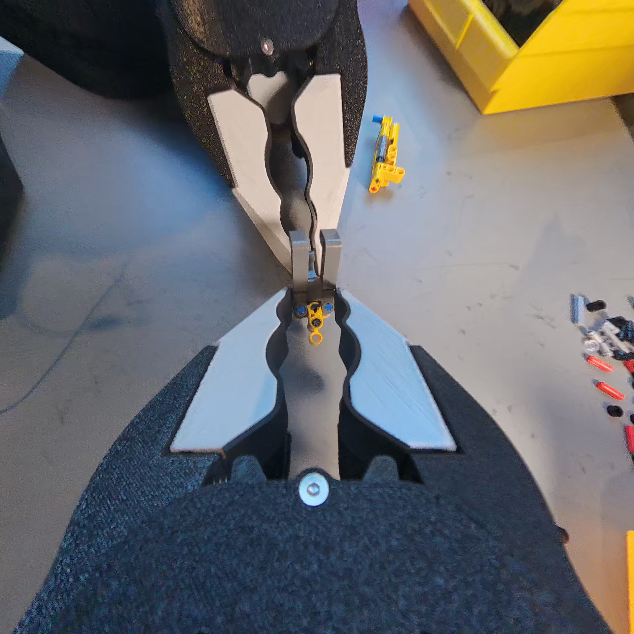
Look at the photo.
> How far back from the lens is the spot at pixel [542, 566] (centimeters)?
About 5 centimeters
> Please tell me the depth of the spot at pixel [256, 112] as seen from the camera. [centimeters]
About 13 centimeters
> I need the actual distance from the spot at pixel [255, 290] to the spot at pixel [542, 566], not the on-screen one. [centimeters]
About 17 centimeters
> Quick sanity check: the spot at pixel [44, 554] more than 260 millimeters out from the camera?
No
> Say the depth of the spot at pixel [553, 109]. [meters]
About 0.28 meters
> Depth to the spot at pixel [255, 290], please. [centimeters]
About 18 centimeters
